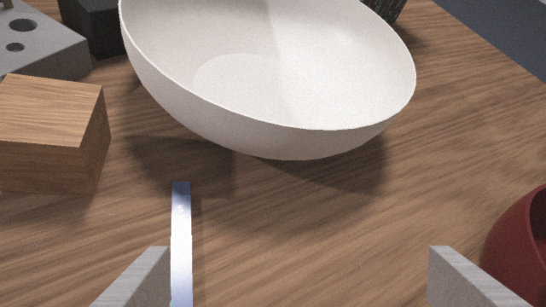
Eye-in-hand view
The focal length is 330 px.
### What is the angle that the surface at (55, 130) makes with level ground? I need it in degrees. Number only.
0

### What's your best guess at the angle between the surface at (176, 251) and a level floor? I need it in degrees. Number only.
1

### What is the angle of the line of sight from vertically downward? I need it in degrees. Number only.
42

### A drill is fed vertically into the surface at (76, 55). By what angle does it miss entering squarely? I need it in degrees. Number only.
90

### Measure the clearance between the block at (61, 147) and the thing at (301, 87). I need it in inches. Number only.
0.9

